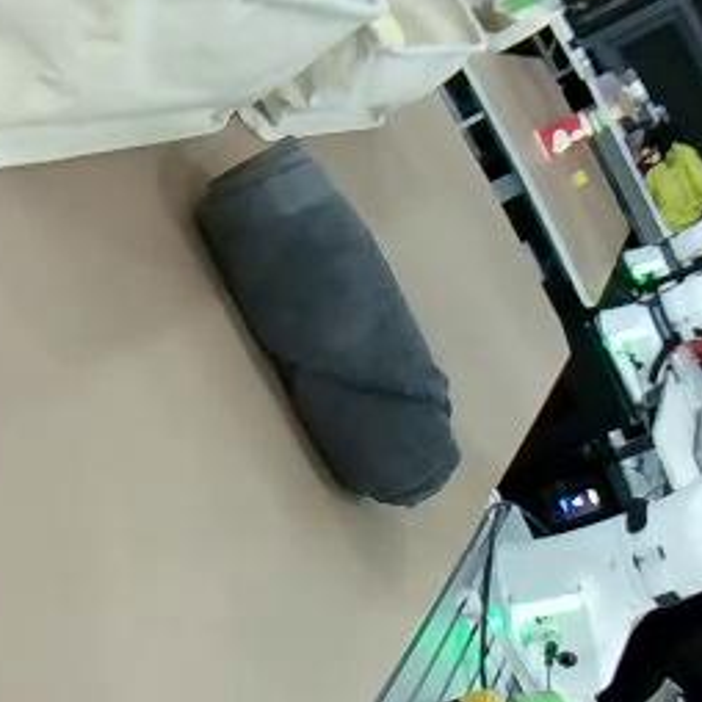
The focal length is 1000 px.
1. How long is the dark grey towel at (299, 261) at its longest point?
around 20.2 centimeters
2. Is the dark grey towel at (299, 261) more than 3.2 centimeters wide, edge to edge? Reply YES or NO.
YES
